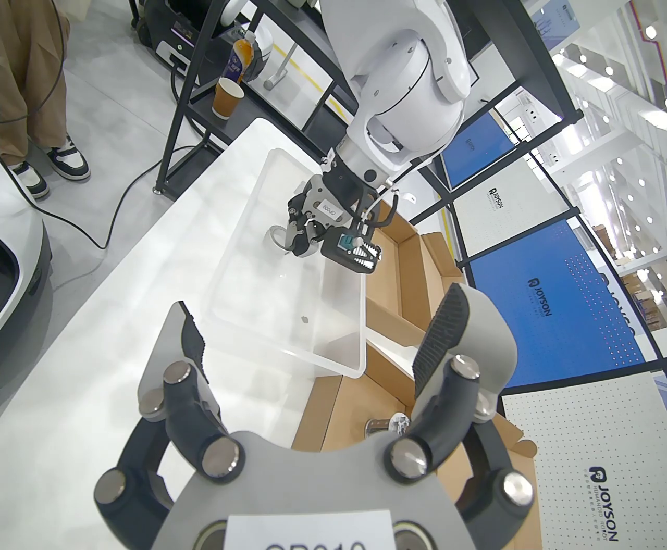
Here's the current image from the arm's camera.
Query: Need the closer of the spot at (x=356, y=451) and the bin near (x=359, y=334) to the camera.
Result: spot at (x=356, y=451)
Query: Estimate the camera's range to the spot at (x=592, y=279). I need it in inches. Just the number.
Result: 66.9
Query: Quick one: depth of the spot at (x=152, y=158)? I need it in inches. Just the number.
Result: 44.2
Query: Camera-to-spot at (x=581, y=354) range? I need it in inches. Just the number.
Result: 61.8
Query: Distance from camera: which is greater, the spot at (x=106, y=527) or the spot at (x=215, y=311)?
Result: spot at (x=215, y=311)
